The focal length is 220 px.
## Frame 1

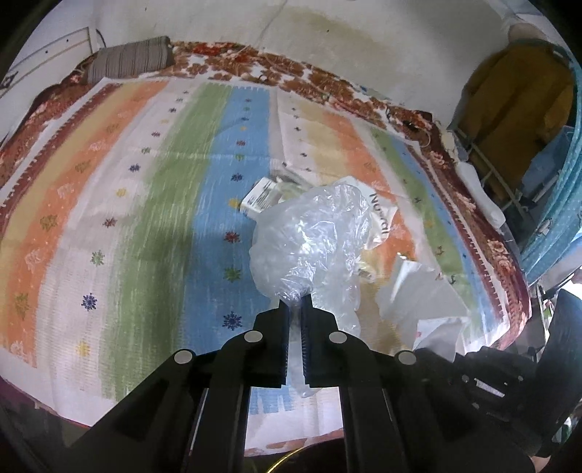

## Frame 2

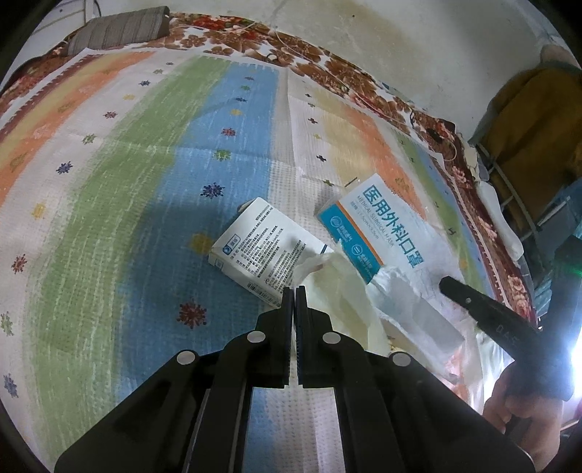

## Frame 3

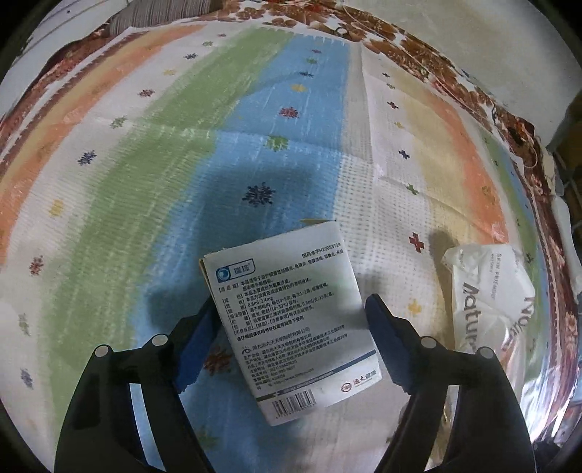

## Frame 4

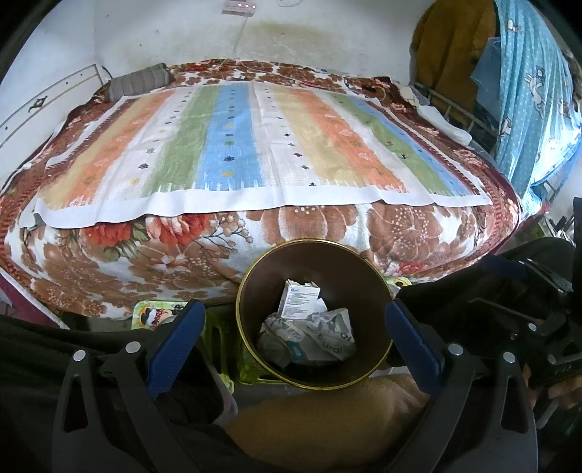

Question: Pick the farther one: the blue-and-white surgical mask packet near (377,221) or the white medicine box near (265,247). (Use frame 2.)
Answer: blue-and-white surgical mask packet

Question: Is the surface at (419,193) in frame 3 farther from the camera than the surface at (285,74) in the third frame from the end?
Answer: No.

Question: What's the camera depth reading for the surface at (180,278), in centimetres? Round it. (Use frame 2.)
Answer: 16

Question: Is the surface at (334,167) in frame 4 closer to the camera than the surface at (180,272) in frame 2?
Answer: No.

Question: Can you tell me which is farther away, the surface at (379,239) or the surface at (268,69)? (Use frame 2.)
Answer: surface at (268,69)

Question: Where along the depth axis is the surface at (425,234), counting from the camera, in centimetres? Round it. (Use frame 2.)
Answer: 21

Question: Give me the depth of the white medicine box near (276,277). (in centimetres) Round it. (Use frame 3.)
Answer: 10

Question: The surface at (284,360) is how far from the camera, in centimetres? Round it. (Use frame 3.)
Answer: 10

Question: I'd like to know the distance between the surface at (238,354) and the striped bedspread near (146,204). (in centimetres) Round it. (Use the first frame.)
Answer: 31

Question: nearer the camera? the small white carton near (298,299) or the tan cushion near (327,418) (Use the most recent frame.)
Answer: tan cushion

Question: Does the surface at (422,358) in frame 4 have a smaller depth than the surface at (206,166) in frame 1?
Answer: Yes.

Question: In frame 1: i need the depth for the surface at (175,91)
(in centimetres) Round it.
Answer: 48

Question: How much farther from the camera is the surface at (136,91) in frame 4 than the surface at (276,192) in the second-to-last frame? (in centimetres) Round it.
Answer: 56

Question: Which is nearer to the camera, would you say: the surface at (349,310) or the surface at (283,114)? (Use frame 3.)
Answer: surface at (349,310)

